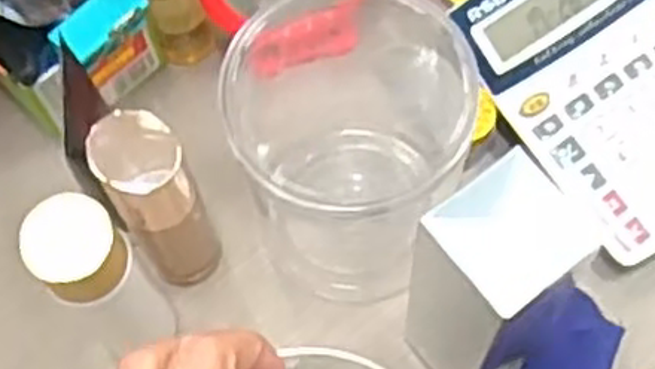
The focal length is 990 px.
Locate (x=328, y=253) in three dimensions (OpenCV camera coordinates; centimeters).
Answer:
(0.1, 3.9, 56.3)

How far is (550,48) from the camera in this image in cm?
56.9

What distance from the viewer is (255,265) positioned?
0.56 metres

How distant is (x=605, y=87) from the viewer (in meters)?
0.56

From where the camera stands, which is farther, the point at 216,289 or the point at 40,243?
the point at 216,289

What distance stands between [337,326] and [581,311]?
13.2 cm

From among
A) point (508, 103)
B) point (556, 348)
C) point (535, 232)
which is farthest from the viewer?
point (508, 103)

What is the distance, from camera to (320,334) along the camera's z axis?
546 mm

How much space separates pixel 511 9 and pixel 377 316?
190mm

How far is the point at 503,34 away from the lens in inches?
22.22

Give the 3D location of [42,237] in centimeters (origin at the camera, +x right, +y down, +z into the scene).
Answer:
(-11.6, 2.2, 41.0)

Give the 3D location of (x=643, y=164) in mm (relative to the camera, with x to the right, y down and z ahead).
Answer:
(174, -11, 544)

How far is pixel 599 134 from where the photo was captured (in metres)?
0.55

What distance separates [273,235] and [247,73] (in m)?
0.09

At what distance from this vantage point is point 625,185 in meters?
0.54

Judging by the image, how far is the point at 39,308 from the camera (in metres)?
0.54

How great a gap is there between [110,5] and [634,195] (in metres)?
0.30

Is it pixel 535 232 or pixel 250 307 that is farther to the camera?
pixel 250 307

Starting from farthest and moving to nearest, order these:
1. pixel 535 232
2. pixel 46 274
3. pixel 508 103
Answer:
1. pixel 508 103
2. pixel 46 274
3. pixel 535 232

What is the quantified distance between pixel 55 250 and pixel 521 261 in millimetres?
187

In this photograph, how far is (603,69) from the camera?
0.57 metres

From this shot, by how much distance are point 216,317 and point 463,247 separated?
219 millimetres

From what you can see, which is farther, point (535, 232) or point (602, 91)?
point (602, 91)
